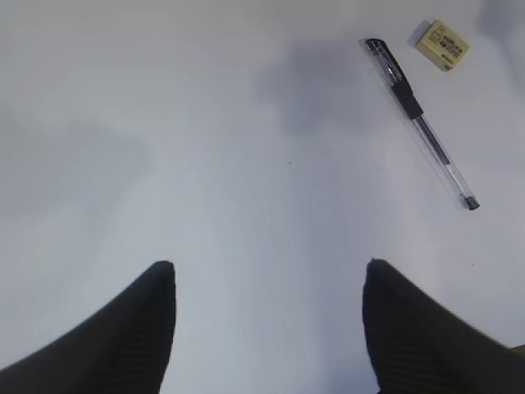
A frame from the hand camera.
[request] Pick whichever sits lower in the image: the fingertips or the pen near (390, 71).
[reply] the fingertips
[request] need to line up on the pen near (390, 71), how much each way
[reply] right by 3.6 in, up by 1.7 in
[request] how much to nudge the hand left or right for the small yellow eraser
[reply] right by 5.0 in
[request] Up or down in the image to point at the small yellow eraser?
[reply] up
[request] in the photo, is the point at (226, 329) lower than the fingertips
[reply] yes
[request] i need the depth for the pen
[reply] 11.9 in
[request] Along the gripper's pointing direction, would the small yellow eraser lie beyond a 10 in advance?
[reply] no
